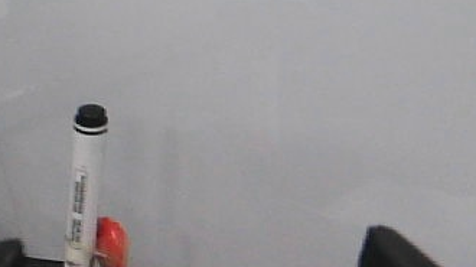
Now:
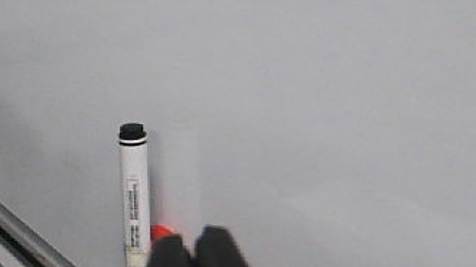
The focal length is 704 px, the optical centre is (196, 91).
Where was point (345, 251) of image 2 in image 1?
hidden
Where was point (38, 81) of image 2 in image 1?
[61, 137]
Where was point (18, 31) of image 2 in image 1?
[34, 91]
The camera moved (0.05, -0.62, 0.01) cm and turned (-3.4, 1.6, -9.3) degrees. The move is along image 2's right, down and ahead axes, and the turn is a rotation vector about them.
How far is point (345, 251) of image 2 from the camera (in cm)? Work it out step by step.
Same point in image 1: hidden, so can't triangulate
Depth by eye ≈ 30.1 cm
